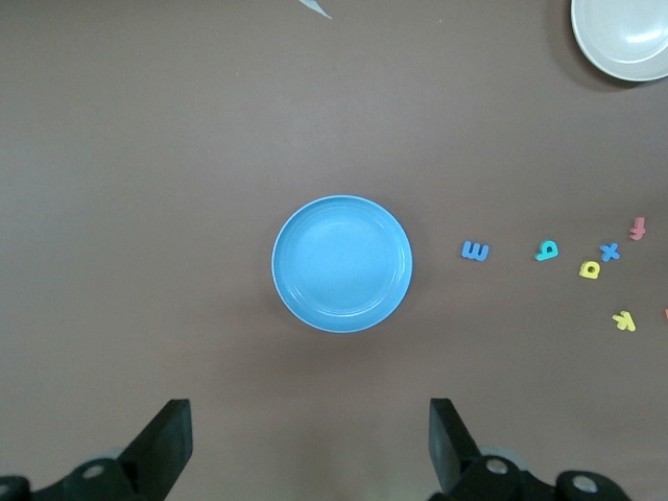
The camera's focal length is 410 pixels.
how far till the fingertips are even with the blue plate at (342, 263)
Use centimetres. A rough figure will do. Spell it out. forty-two centimetres
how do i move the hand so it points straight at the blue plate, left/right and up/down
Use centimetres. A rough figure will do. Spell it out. right by two centimetres and up by one centimetre
